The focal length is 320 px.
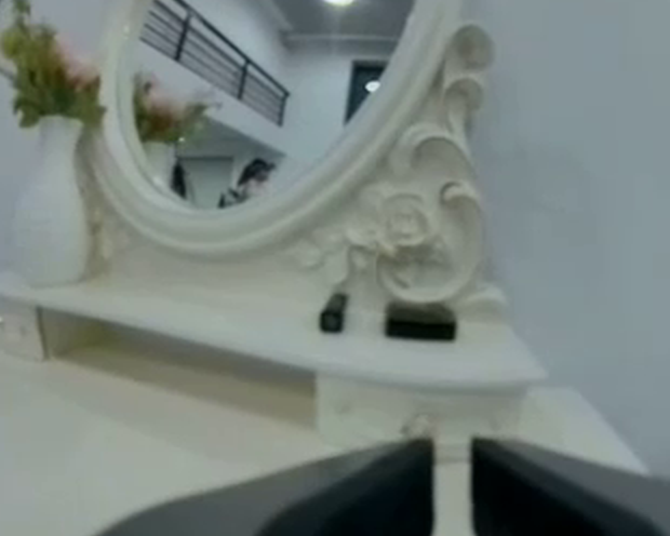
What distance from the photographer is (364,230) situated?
347 millimetres

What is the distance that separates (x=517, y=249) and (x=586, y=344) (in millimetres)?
169

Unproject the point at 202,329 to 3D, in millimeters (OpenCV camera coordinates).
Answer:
(-115, 51, 287)

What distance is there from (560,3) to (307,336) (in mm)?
530

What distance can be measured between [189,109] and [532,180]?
57.3 centimetres

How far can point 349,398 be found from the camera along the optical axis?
0.251 m

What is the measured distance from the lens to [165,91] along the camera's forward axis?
20.93 inches

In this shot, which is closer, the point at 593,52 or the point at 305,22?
the point at 593,52

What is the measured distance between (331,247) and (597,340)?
370 millimetres

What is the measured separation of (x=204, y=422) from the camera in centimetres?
30.0

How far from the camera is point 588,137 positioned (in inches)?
12.45

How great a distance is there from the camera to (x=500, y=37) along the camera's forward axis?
1.101ft

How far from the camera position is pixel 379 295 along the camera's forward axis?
0.347m

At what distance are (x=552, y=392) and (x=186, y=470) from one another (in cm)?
40.7

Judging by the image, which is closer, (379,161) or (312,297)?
(379,161)

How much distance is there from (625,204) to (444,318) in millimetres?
309

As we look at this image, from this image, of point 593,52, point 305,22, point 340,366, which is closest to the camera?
point 340,366

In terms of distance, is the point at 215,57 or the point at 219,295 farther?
the point at 215,57

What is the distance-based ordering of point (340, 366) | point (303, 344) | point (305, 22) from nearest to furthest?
point (340, 366) → point (303, 344) → point (305, 22)

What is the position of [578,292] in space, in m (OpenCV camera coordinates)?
(0.307, 0.032, 0.337)

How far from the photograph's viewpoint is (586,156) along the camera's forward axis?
320mm

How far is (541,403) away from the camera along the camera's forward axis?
31.6 cm

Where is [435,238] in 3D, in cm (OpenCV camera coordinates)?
(10.2, -3.1, 32.4)
